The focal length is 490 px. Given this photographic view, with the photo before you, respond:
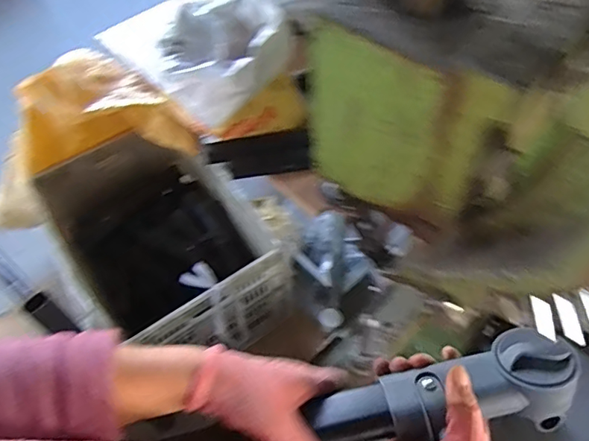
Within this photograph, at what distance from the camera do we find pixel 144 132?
1.388 metres

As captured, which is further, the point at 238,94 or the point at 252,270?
the point at 252,270

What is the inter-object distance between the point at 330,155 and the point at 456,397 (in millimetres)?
217

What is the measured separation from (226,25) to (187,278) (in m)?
0.604

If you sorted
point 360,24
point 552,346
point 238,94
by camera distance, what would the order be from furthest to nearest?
1. point 238,94
2. point 552,346
3. point 360,24

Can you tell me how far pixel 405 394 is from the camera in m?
0.407

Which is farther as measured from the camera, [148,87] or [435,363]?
[148,87]

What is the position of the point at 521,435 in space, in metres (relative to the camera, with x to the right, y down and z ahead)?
(0.579, 0.549, 1.247)

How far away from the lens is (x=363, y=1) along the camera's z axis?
23.6 cm

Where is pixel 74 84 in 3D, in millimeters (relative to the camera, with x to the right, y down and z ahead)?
(-587, -364, 1305)

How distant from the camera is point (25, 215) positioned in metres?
1.573

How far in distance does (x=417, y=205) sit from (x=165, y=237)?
1.306 metres

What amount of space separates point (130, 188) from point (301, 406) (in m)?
1.339

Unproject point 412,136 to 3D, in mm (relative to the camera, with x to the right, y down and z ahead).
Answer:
(58, -42, 242)

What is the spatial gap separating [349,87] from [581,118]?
0.121 metres

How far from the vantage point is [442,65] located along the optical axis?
0.207 metres

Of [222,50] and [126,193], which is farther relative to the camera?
[126,193]

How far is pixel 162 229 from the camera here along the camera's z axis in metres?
1.496

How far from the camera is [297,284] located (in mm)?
1578

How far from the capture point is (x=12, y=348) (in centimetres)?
38.6

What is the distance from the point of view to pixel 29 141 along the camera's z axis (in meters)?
1.396

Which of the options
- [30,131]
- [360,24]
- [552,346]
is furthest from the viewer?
[30,131]

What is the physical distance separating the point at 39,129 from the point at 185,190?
1.523 ft
